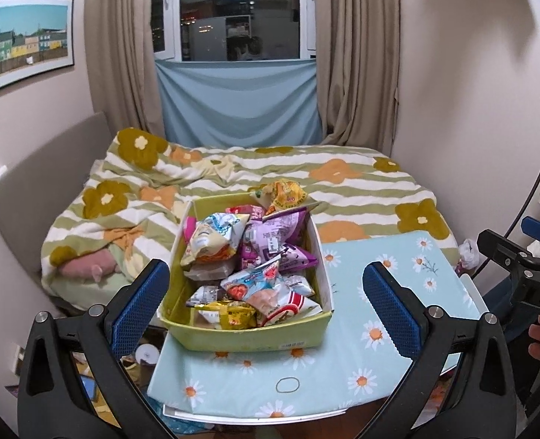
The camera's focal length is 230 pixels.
How much distance lies between the yellow-green cardboard box at (231, 337) and the daisy-print cloth at (358, 347), point to point? In millimetres, please. Digits only. Answer: 232
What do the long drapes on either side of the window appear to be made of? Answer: Woven fabric
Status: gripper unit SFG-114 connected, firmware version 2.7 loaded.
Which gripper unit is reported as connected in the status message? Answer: The connected gripper unit is SFG-114.
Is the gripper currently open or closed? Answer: The gripper is open.
For the orange-yellow bag at (285, 195) and the white-and-blue bag at (212, 236), whose distance to the camera is larger? Answer: orange-yellow bag
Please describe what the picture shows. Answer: A gripper faces a bin filled with colourful packets, which rests on a light blue daisy-patterned surface in front of a bed with a floral quilt and a curtained window.
